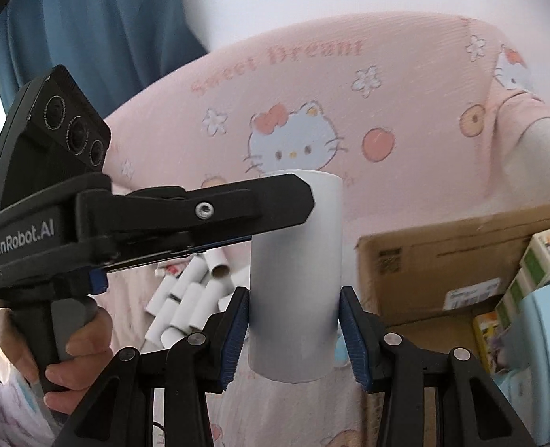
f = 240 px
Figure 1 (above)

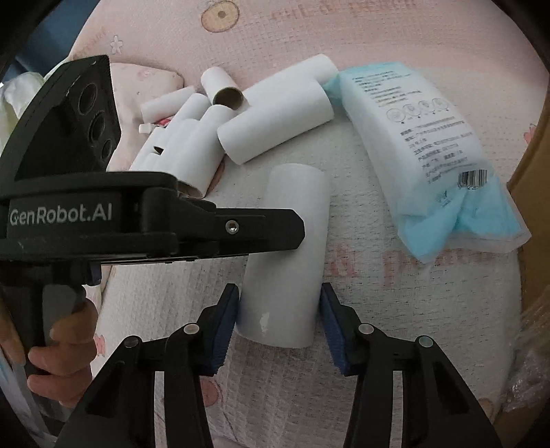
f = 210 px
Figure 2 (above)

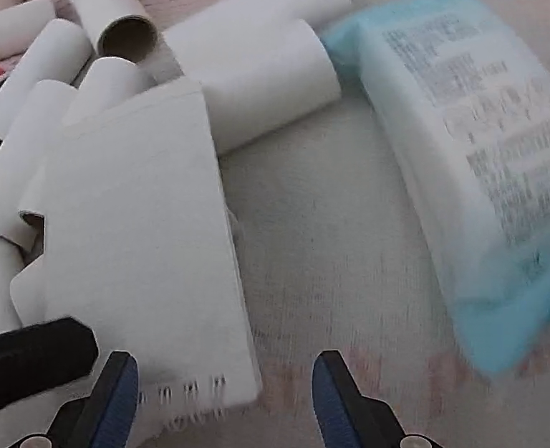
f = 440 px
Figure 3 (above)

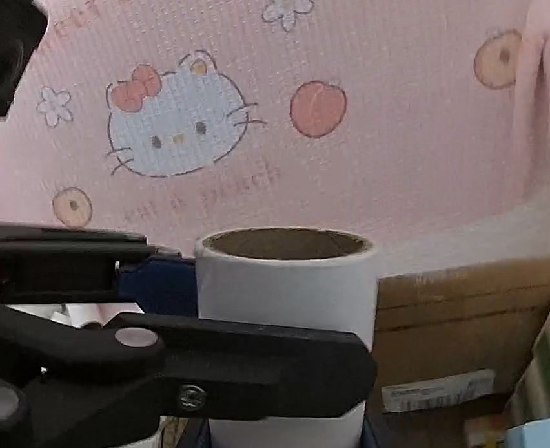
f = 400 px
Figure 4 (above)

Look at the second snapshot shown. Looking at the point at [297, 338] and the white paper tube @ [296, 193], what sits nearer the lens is the point at [297, 338].
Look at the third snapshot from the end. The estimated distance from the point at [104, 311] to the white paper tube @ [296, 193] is 29 cm.
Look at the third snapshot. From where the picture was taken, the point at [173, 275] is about 14 cm away.
